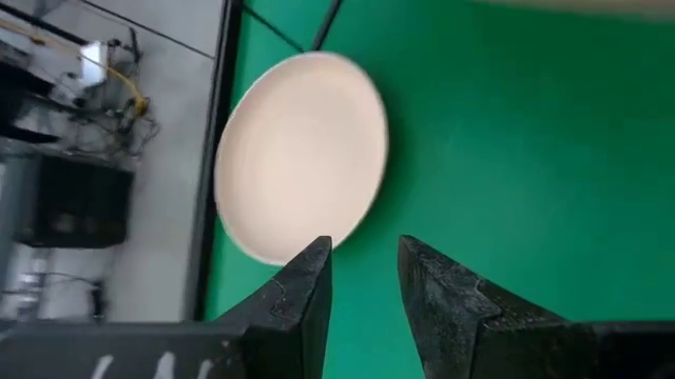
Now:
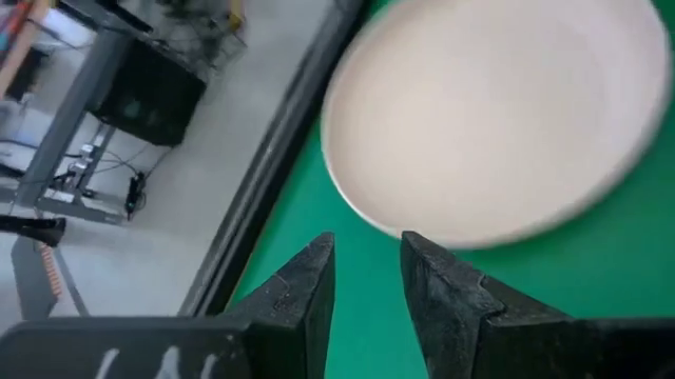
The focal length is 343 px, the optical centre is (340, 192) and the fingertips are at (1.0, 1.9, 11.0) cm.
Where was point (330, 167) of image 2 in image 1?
[234, 235]
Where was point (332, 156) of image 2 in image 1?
[231, 220]
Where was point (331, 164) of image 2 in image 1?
[234, 233]
